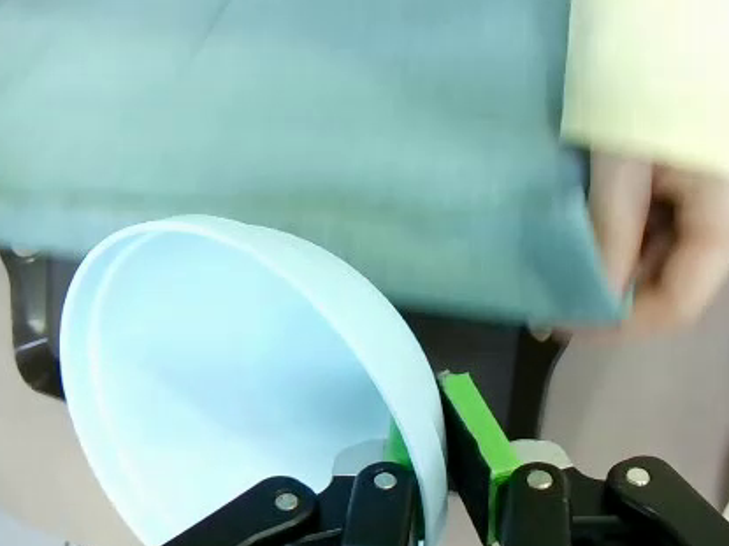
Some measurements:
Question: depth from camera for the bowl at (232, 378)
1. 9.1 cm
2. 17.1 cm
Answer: 2.

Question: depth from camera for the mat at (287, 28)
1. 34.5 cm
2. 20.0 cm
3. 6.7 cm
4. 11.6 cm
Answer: 1.

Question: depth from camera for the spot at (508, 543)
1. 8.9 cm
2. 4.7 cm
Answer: 1.

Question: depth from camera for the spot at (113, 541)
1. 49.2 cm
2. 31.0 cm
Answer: 1.

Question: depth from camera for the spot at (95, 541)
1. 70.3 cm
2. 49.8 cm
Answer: 2.

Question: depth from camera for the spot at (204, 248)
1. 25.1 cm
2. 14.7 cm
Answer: 2.

